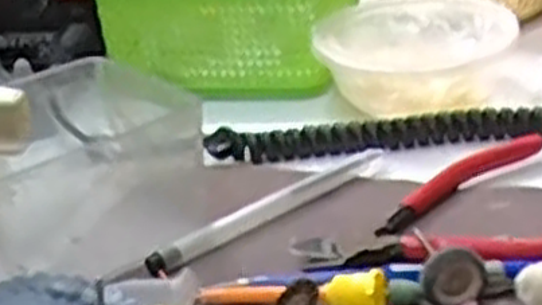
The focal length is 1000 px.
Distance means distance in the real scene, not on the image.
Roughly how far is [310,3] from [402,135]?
3.83 inches

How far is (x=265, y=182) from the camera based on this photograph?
46.2 centimetres

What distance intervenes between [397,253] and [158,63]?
0.735ft

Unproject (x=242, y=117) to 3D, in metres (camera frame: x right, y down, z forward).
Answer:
(-0.015, -0.019, 0.555)

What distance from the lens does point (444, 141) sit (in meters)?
0.48

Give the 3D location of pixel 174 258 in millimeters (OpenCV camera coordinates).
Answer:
(-39, 43, 407)

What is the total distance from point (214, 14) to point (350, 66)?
88 millimetres

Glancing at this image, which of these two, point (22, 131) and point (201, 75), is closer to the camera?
point (22, 131)

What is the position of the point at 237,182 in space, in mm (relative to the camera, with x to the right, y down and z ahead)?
(-15, 14, 464)

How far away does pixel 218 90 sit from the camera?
1.827 ft

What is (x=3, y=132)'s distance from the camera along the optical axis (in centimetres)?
39.3

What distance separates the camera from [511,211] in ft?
1.41

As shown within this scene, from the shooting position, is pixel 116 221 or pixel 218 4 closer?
pixel 116 221

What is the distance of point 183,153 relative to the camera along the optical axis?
453mm

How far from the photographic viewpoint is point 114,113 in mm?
472

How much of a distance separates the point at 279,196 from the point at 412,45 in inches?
5.41

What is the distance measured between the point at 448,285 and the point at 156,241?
126 millimetres

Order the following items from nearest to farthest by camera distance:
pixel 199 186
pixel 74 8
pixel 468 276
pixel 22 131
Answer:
pixel 468 276 < pixel 22 131 < pixel 199 186 < pixel 74 8

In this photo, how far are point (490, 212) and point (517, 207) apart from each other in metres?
0.01

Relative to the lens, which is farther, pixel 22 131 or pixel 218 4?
pixel 218 4

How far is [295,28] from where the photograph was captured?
530 mm

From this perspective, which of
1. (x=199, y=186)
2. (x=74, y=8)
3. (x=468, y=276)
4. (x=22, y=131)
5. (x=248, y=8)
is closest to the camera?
(x=468, y=276)

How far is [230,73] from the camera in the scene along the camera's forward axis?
553mm
